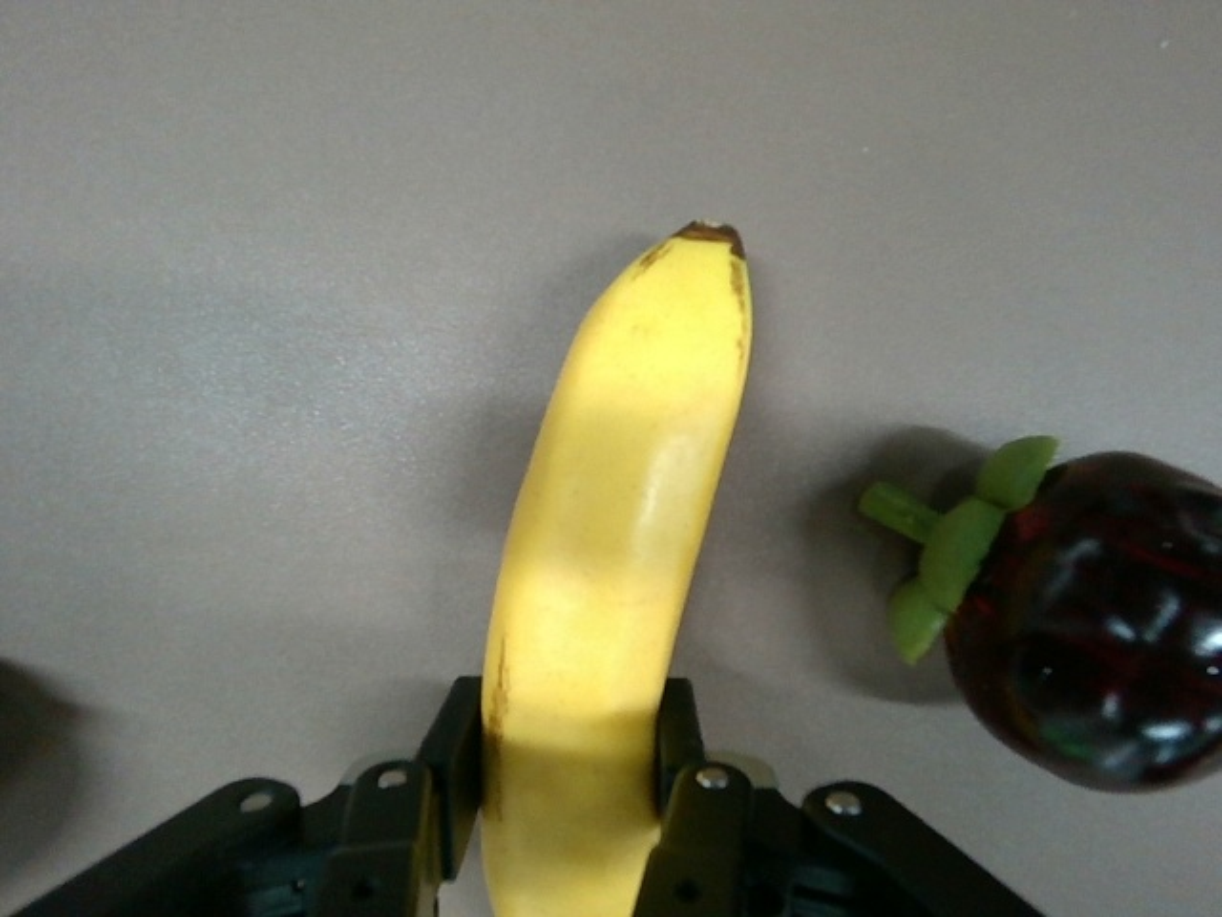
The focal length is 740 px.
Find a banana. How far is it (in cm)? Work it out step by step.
Position in the image: (617, 491)
Endpoints: (505, 550), (689, 585)
Size in pixels = √((689 - 505)² + (585 - 550)²) = 187 px
Physical size ≈ 3.6 cm
Distance from the camera = focal length · physical size / size in pixels = 740 · 3.6 / 187 = 14.2 cm
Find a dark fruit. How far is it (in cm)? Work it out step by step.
Position in the image: (1083, 629)
Endpoints: (1056, 467), (1056, 772)
Size in pixels = 772 - 467 = 305 px
Physical size ≈ 5.6 cm
Distance from the camera = focal length · physical size / size in pixels = 740 · 5.6 / 305 = 13.6 cm
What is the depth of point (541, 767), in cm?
13.6
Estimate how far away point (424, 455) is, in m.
0.170
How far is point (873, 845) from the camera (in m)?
0.100
